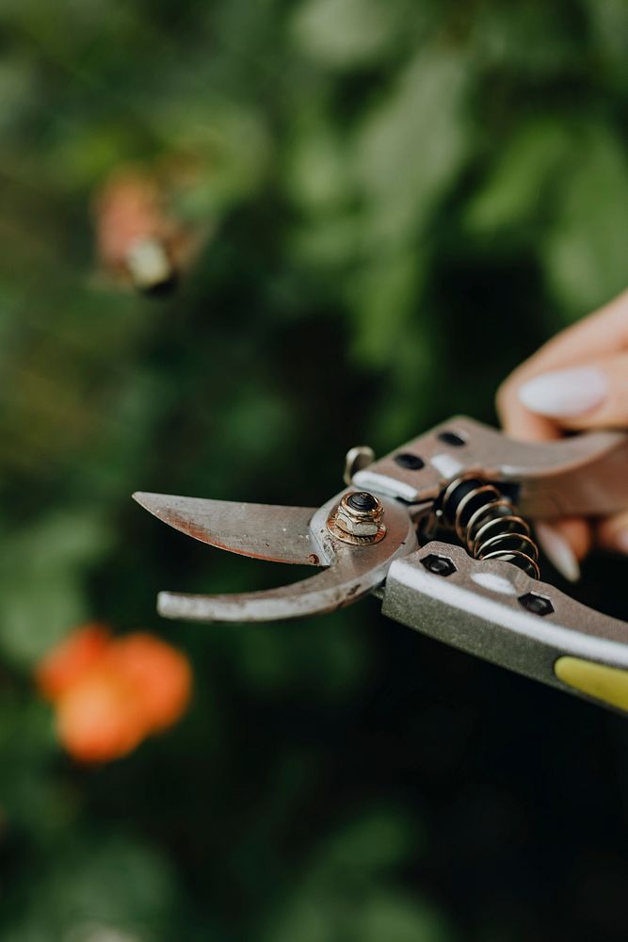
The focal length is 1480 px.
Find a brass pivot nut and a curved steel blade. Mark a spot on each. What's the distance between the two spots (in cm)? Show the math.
Brass pivot nut: at (358, 519), depth: about 37.7 cm
Curved steel blade: at (308, 591), depth: about 35.4 cm
Difference across the image: about 2.1 cm
Depth difference = 37.7 - 35.4 = 2.3 cm
Total distance = sqrt(difference across the image^2 + depth difference^2) = sqrt(2.1^2 + 2.3^2) = 3.1 cm
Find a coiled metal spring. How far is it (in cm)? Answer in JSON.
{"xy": [490, 524], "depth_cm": 39.1}
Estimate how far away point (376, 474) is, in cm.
40.5
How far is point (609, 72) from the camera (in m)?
0.477
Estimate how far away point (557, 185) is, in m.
0.475
